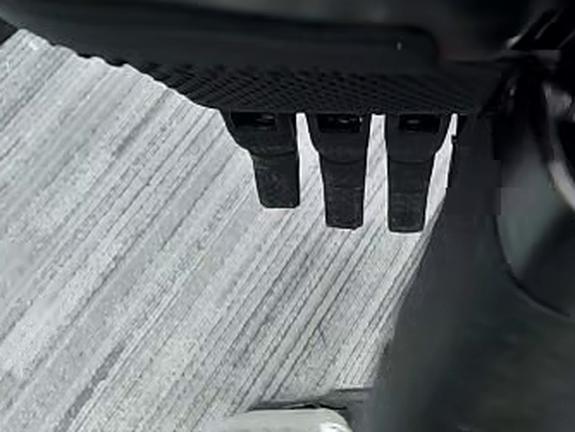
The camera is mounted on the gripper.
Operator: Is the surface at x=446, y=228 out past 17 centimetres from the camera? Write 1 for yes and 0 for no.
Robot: 0
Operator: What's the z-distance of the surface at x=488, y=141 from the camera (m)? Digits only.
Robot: 0.071
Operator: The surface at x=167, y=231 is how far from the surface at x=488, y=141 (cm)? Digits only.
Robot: 56.1
